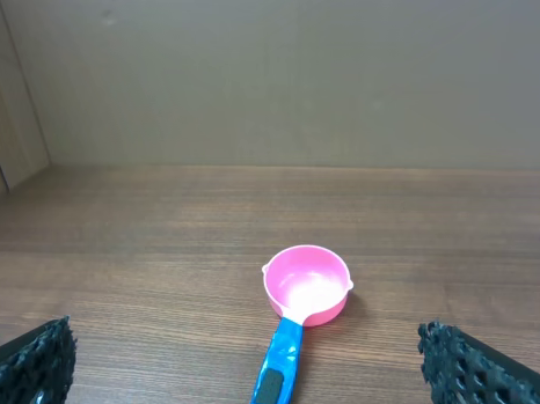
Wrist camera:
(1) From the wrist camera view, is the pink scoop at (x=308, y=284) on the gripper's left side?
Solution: Nope
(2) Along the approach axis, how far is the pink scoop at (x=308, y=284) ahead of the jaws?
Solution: About 212mm
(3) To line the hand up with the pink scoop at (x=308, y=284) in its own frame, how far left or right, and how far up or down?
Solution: Right: 49mm; down: 144mm
